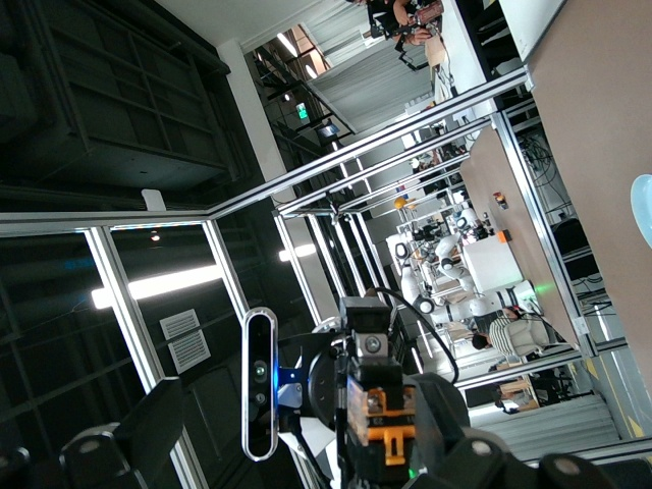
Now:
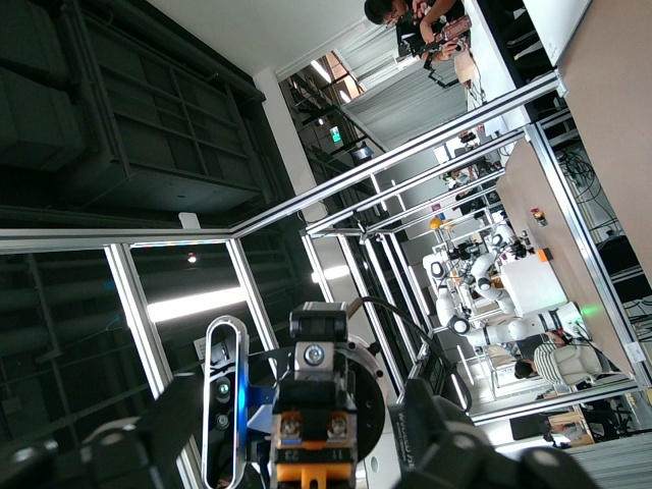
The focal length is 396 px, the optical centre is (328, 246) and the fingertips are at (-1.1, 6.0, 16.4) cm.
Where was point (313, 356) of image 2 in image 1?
[371, 345]
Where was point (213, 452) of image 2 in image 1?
[250, 426]
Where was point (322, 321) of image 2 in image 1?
[371, 316]
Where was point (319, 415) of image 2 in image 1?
[396, 391]
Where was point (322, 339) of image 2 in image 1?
[374, 331]
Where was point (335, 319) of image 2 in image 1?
[382, 314]
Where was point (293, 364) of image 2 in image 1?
[355, 351]
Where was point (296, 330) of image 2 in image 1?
[351, 323]
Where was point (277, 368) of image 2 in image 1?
[303, 351]
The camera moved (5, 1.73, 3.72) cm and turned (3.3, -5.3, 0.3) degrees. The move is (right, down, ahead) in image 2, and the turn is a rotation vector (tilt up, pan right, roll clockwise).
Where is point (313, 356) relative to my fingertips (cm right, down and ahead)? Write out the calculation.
Match in image 1: (371, 345)
Lens distortion: small
With the camera's turn undone = (371, 345) rotated by (-3.3, 5.3, -0.3) degrees = (410, 371)
Disparity in x = 410 − 313 = 97 px
Pixels from centre = 410 − 328 = 82 px
Depth = (focal length × move right − pixels from centre × move ahead) / disparity = (396 × 5 − 82 × 3.72) / 97 = (1980 − 305.04) / 97 = 1674.96 / 97 = 17.3 cm
Right of the camera = (x − centre x) × depth / focal length = (313 − 328) × 17.3 / 396 = -0.7 cm
Down from the camera = (y − centre y) × depth / focal length = (356 − 246) × 17.3 / 396 = 4.8 cm
Offset = (right, down, depth) − fingertips = (-0.7, 4.8, 17.3) − (-1.1, 6.0, 16.4) = (0.4, -1.2, 0.9) cm
Would closing now pinch that exact spot? maybe
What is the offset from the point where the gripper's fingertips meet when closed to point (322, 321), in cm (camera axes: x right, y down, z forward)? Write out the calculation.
Match in image 1: (371, 316)
Lens distortion: small
With the camera's turn undone = (371, 316) rotated by (-3.3, 5.3, -0.3) degrees = (410, 341)
Disparity in x = 410 − 322 = 88 px
Pixels from centre = 410 − 328 = 82 px
Depth = (focal length × move right − pixels from centre × move ahead) / disparity = (396 × 5 − 82 × 3.72) / 88 = (1980 − 305.04) / 88 = 1674.96 / 88 = 19.0 cm
Right of the camera = (x − centre x) × depth / focal length = (322 − 328) × 19.0 / 396 = -0.3 cm
Down from the camera = (y − centre y) × depth / focal length = (321 − 246) × 19.0 / 396 = 3.6 cm
Offset = (right, down, depth) − fingertips = (-0.3, 3.6, 19.0) − (-1.1, 6.0, 16.4) = (0.8, -2.4, 2.6) cm
Would closing now pinch that exact spot? no
